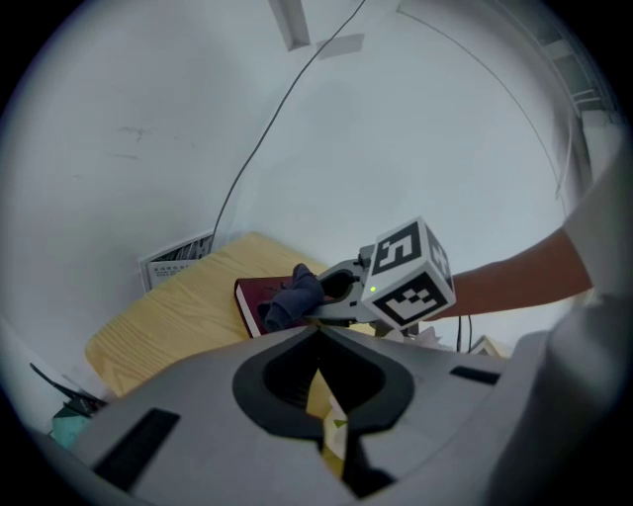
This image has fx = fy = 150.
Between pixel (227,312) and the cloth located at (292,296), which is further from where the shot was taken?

Pixel (227,312), by depth.

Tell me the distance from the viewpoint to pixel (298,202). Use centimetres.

I'd estimate 57.3 cm.

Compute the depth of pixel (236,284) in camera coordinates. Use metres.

I'd say 0.271 m.

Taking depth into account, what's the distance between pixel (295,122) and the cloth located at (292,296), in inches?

Around 24.5 in, point to point.

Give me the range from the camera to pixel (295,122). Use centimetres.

It's 45.7 cm away.

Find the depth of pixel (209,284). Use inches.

Close to 10.8 in.

